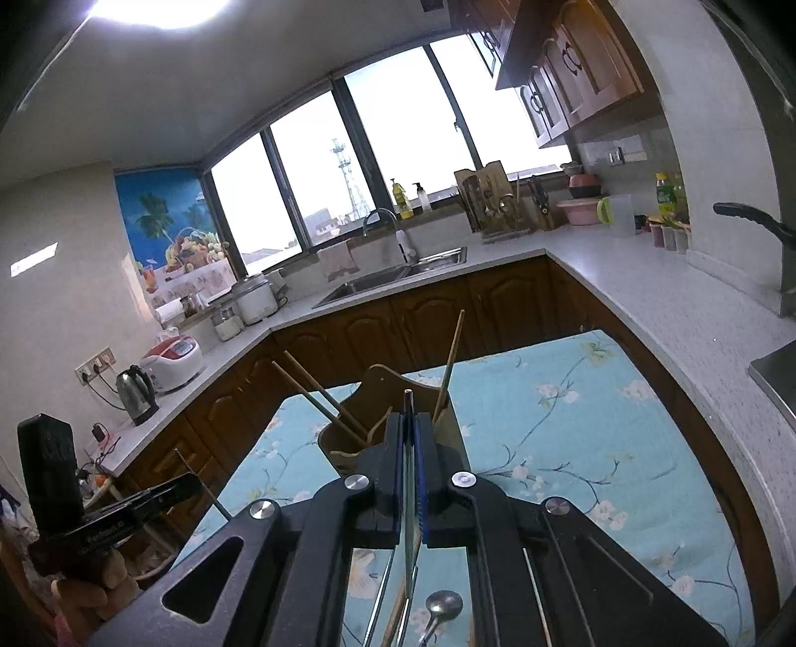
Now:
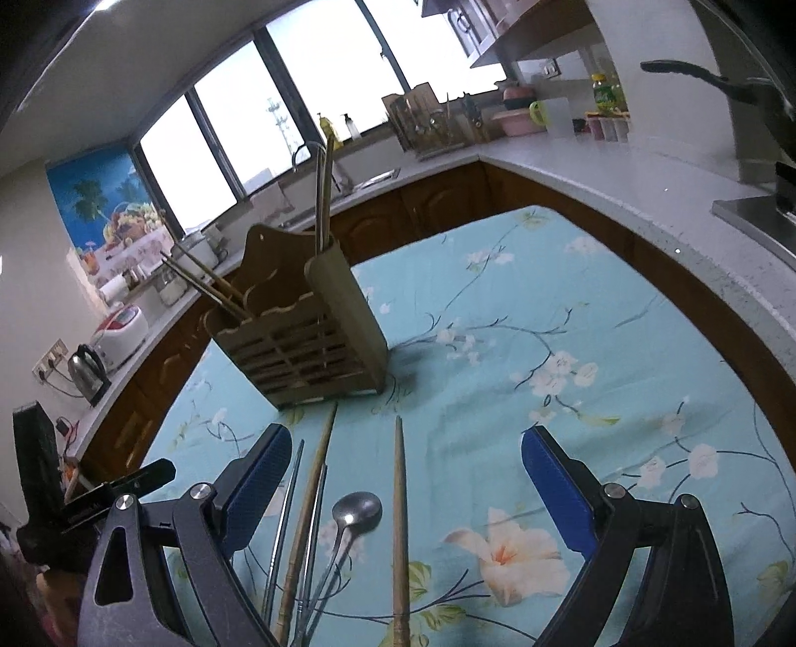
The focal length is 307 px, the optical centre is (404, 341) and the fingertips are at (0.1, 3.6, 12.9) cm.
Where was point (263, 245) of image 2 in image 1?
[382, 385]
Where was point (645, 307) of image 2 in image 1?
[675, 462]
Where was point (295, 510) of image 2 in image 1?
[390, 597]
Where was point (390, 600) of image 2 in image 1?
out of view
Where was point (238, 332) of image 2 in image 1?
[352, 457]
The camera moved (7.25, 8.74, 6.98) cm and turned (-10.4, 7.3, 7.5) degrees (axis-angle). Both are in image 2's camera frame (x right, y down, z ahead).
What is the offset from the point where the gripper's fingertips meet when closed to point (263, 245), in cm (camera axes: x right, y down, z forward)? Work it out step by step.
Same point in image 1: (382, 385)
Lens distortion: too large to triangulate
Estimated depth ≈ 27.1 cm
Right of the camera ≈ -14.0 cm
Down from the camera ≈ -9.5 cm
Offset = (right, down, depth) − fingertips = (-14.0, -9.5, 27.1) − (0.1, 3.6, 12.9) = (-14.1, -13.1, 14.2) cm
Between the fingers? no
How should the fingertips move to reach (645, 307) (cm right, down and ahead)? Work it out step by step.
Same point in image 1: (675, 462)
Lens distortion: too large to triangulate
Estimated depth ≈ 22.3 cm
Right of the camera ≈ 22.7 cm
Down from the camera ≈ -3.2 cm
Offset = (right, down, depth) − fingertips = (22.7, -3.2, 22.3) − (0.1, 3.6, 12.9) = (22.6, -6.8, 9.4) cm
Between the fingers? no
